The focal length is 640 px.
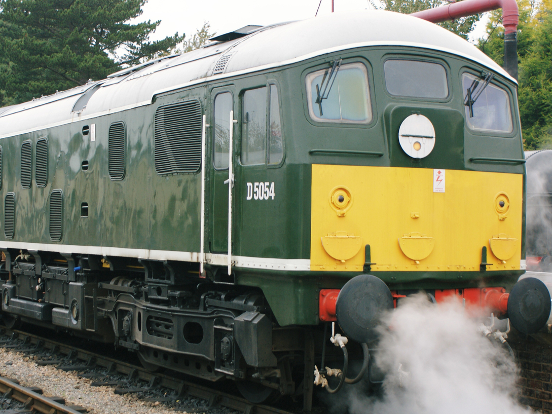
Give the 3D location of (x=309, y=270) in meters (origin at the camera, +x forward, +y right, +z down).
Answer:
(5.11, 0.27, 0.51)

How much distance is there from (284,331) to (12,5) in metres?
26.4

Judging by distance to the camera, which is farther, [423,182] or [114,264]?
[114,264]

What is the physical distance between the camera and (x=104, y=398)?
6982 mm

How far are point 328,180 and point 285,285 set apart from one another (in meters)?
0.93

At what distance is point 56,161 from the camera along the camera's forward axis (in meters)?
8.77

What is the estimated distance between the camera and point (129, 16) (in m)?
27.8

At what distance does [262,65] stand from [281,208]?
4.30 ft

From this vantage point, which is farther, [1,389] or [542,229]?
[542,229]

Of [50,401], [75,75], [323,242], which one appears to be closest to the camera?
[323,242]

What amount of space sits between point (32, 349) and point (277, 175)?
6.16 meters

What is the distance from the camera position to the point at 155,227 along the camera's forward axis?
671 centimetres

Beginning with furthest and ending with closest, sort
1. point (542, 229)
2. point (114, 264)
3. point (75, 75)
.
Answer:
point (75, 75) → point (542, 229) → point (114, 264)

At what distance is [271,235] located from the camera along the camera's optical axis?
17.6 feet

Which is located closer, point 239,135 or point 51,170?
point 239,135

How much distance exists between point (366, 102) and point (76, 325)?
5020 mm

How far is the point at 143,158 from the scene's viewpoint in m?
6.97

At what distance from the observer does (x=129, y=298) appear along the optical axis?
7.35 meters

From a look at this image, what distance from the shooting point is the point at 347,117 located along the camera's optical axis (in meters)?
5.42

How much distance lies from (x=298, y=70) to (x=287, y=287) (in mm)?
1815

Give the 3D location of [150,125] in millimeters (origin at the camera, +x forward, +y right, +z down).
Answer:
(6892, -1374, -886)

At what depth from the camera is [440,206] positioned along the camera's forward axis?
5.59m

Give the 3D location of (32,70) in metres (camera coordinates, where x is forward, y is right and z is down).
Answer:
(27.46, -10.71, -5.99)
